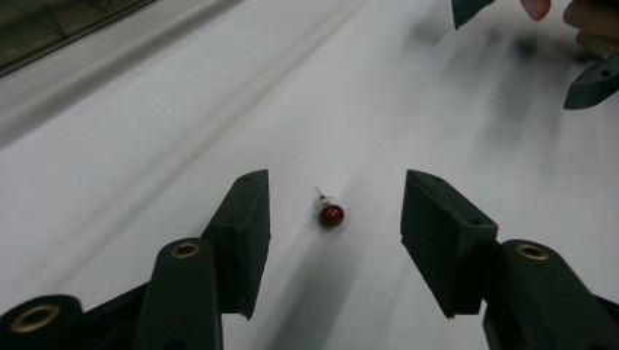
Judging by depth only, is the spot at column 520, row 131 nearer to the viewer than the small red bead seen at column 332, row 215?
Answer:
no
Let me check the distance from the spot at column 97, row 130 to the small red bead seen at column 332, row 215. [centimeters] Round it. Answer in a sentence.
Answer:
From the spot at column 97, row 130 to the small red bead seen at column 332, row 215 it is 12cm.
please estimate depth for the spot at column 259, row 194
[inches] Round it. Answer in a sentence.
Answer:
The spot at column 259, row 194 sits 3in from the camera.
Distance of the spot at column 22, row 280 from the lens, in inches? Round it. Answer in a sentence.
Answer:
From the viewpoint of this photo, the spot at column 22, row 280 is 4in away.
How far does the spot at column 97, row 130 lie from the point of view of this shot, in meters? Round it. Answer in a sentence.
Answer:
The range from the camera to the spot at column 97, row 130 is 0.15m.
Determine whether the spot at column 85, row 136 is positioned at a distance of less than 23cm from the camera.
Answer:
yes
